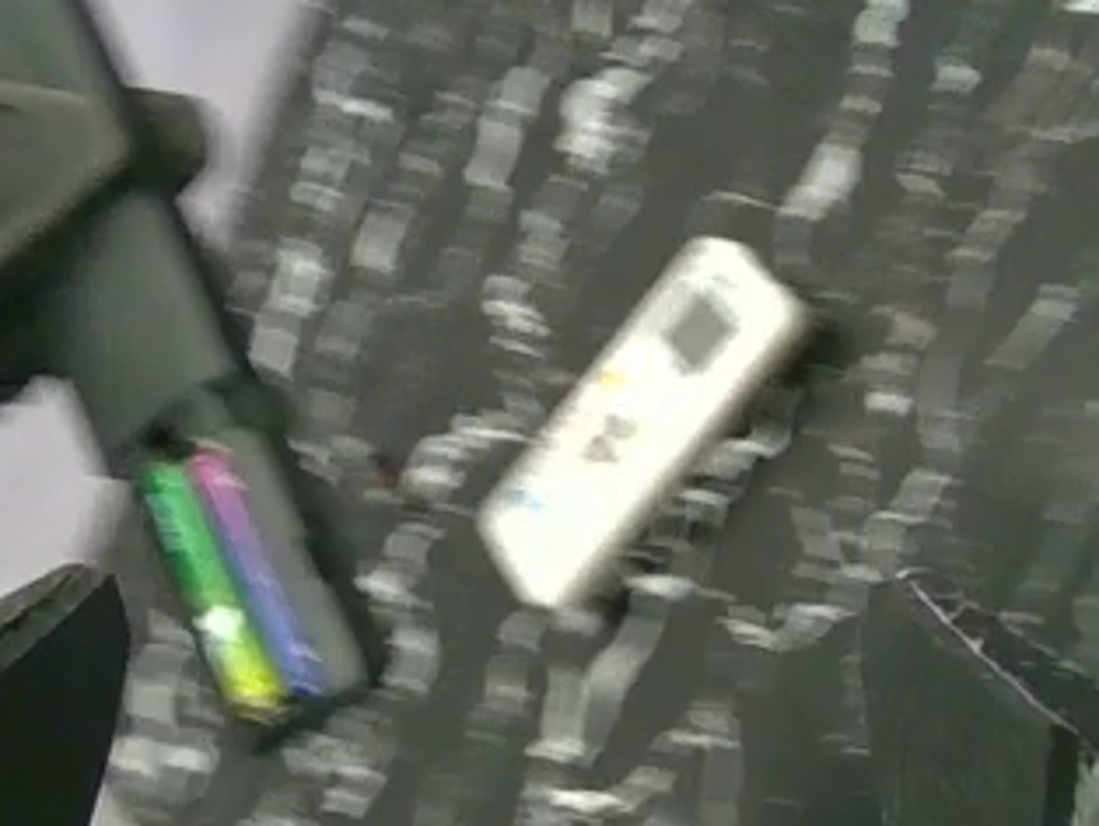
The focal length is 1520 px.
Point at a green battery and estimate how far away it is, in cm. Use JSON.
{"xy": [225, 631], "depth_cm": 24.3}
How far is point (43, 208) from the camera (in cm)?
24.8
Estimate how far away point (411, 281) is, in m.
0.641
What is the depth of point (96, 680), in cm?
14.3
